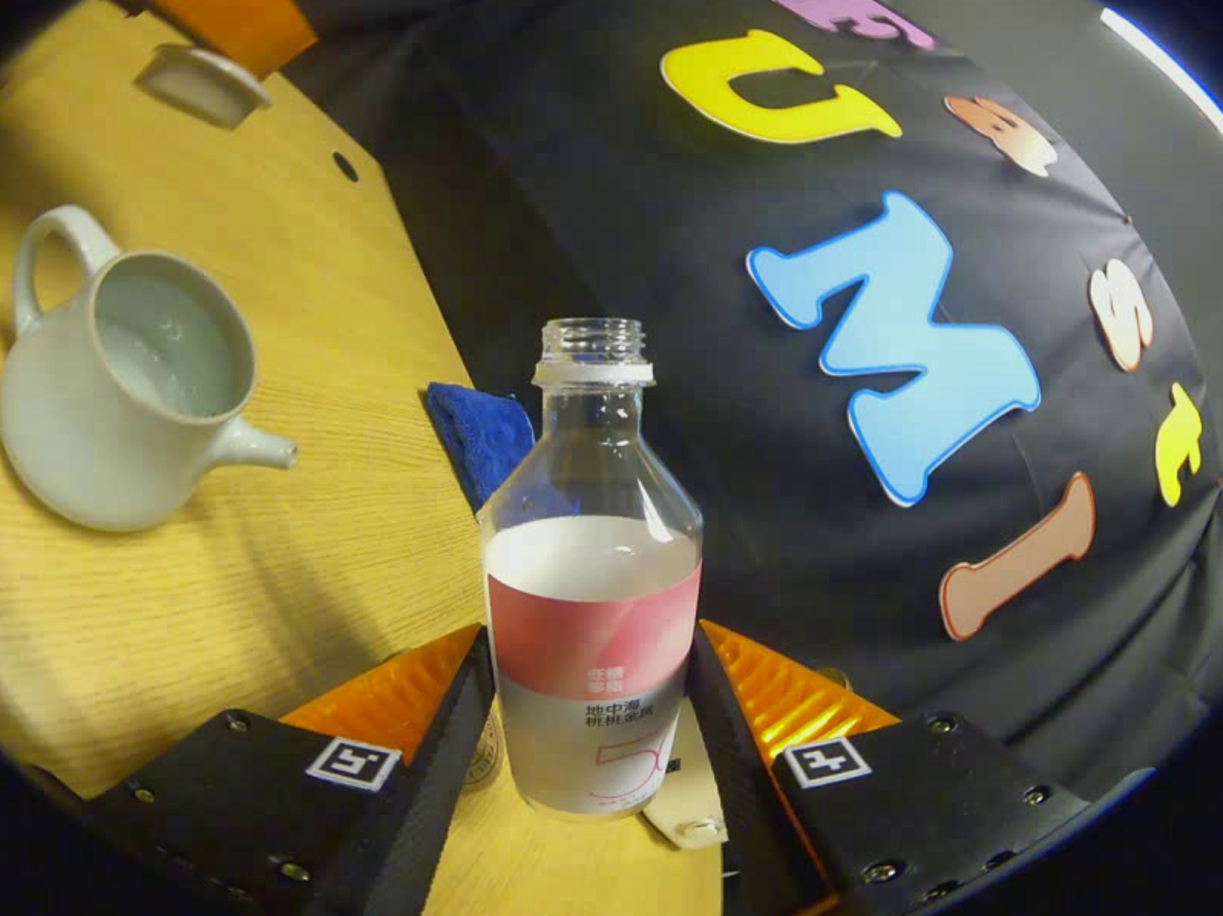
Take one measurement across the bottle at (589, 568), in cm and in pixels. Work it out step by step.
True size ≈ 5.0 cm
Opposite edges: (486, 572), (699, 565)
Apparent size = √((699 − 486)² + (572 − 565)²) = 213 px
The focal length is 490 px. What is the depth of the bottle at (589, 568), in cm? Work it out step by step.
Distance = focal length × true size / apparent size = 490 × 5.0 / 213 = 11.5 cm
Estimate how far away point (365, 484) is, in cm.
28.6
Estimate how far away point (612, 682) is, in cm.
10.3
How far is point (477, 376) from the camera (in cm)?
53.4
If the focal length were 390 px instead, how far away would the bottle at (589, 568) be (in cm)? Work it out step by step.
Distance = focal length × true size / apparent size = 390 × 5.0 / 213 = 9.2 cm
